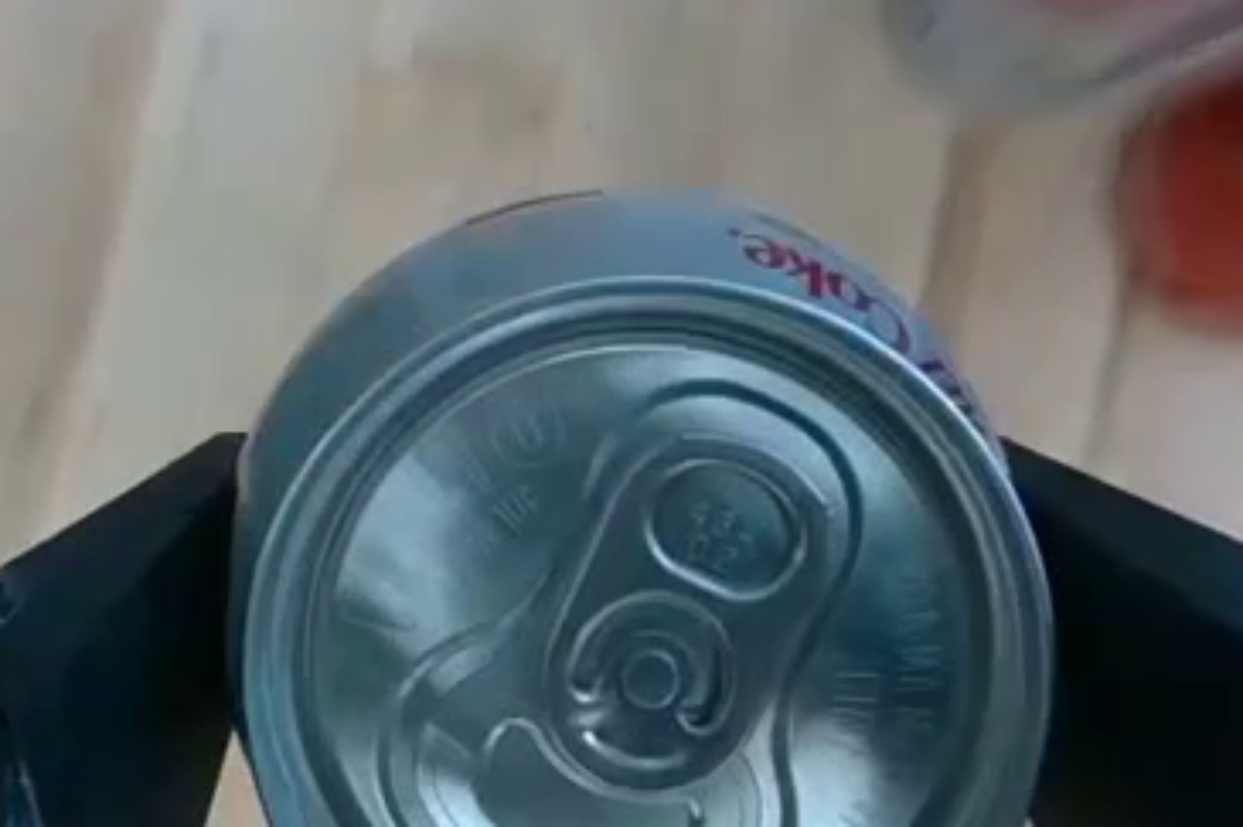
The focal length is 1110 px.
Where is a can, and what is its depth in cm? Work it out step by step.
Position in the image: (645, 600)
Edge pixels: (236, 558), (1036, 558)
Apparent size = 1036 - 236 = 800 px
Real size: about 5.9 cm
Depth = focal length * real size / apparent size = 1110 * 5.9 / 800 = 8.2 cm
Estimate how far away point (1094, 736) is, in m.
0.08
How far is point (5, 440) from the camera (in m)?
0.24
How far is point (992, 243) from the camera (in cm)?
24.6
